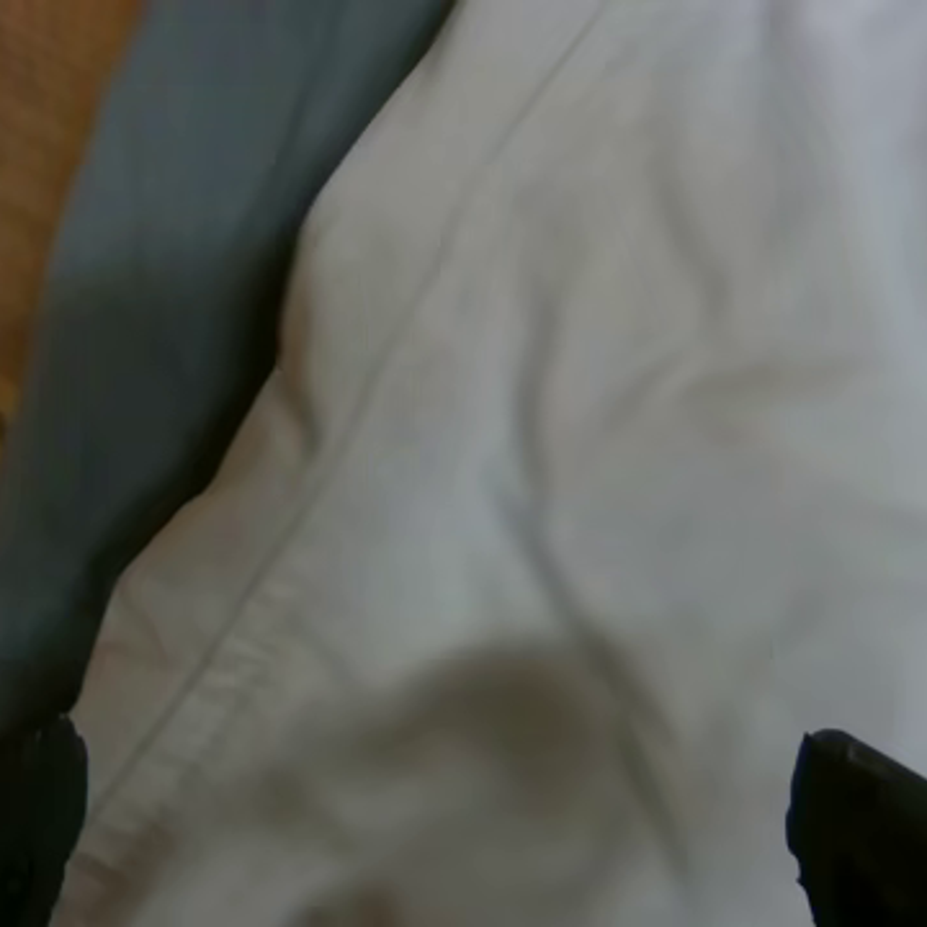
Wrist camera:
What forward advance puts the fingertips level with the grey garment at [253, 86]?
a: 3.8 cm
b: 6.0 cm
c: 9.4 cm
c
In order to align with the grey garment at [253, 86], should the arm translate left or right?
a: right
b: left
b
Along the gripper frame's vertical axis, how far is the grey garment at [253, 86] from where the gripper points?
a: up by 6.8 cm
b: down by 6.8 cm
a
